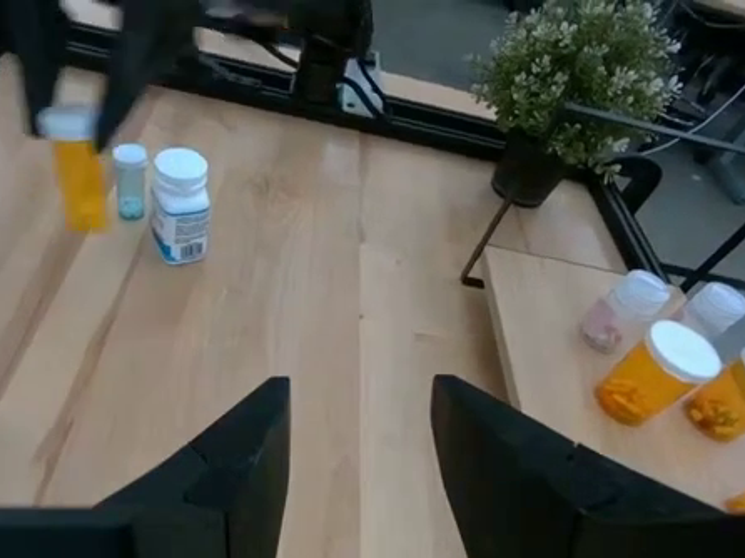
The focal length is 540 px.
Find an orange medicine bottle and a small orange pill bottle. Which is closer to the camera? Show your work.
Orange medicine bottle: pixel (65, 122), depth ≈ 25.3 cm
Small orange pill bottle: pixel (670, 365), depth ≈ 32.7 cm
Compare the depths: 25.3 < 32.7
Closer: orange medicine bottle
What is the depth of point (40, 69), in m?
0.246
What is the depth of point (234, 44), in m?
0.705
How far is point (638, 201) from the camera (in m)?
0.695
